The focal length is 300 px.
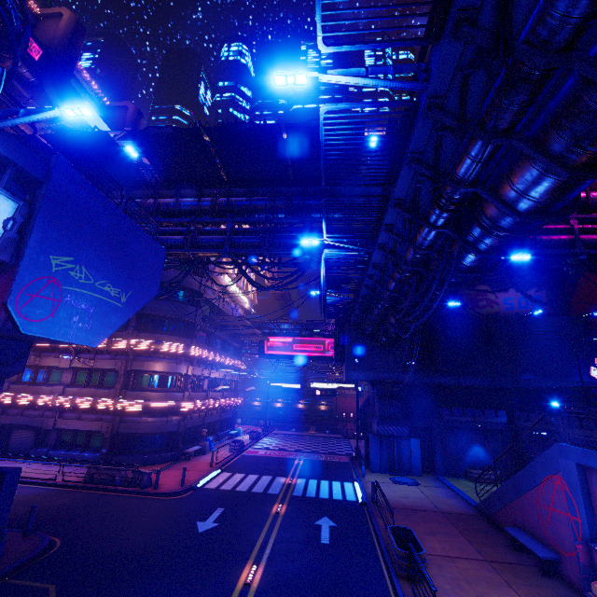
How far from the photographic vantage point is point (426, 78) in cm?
607

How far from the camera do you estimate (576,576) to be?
1030 centimetres

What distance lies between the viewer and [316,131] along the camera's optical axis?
1556 cm

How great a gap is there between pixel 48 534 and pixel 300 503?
39.0ft

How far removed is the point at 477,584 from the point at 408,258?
11.7 meters

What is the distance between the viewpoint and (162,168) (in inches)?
741

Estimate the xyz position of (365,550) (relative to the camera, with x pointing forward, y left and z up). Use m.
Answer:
(12.50, -2.79, -10.57)

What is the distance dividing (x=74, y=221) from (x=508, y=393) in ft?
110

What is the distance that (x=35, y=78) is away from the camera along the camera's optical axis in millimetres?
39625

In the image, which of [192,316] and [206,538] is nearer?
[206,538]

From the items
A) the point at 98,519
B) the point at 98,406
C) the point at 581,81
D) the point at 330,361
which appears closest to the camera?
the point at 581,81

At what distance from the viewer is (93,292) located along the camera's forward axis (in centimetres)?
1202

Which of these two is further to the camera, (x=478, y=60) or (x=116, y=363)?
(x=116, y=363)

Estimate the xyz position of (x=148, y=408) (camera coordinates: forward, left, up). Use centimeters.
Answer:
(2314, 1161, -850)

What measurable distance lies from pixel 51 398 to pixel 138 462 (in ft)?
28.4

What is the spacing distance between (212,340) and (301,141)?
2382cm

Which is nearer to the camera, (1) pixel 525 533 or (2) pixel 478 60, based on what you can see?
(2) pixel 478 60

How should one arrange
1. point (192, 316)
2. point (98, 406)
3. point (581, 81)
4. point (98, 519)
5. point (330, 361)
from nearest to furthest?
point (581, 81)
point (98, 519)
point (98, 406)
point (192, 316)
point (330, 361)

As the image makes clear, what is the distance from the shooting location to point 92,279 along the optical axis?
12.0 m

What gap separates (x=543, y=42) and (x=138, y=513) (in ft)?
70.5

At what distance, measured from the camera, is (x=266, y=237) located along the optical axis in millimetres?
18469

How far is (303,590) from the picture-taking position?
386 inches

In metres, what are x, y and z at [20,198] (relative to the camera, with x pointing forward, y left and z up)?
(9.52, 8.88, 3.20)
